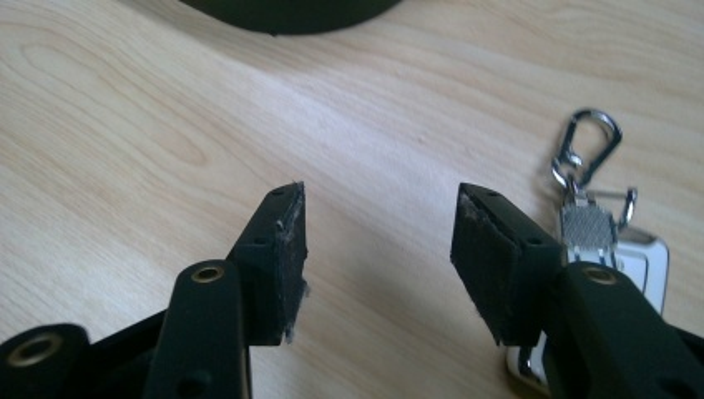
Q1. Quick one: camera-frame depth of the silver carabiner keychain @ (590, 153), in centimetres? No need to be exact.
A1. 15 centimetres.

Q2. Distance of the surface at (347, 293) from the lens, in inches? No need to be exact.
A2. 5 inches.

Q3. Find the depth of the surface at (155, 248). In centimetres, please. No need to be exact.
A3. 14 centimetres.

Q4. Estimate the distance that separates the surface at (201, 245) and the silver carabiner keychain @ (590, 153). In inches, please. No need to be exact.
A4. 6 inches.

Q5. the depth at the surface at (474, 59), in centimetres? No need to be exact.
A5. 16 centimetres.

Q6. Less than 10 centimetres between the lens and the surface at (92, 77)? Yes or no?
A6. No.

